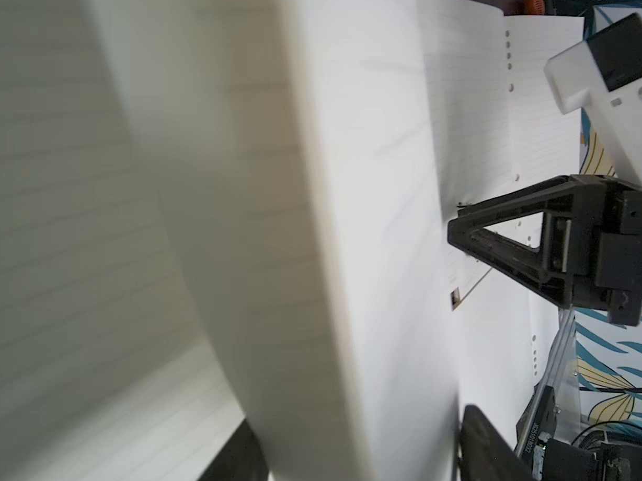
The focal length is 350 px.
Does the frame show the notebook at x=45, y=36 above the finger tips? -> Yes.
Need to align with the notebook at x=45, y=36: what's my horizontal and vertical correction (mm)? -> 81 millimeters to the left / 87 millimeters up.
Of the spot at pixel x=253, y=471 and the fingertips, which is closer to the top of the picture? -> The fingertips.
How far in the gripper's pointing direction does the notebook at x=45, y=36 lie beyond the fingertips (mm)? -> 38 millimeters.
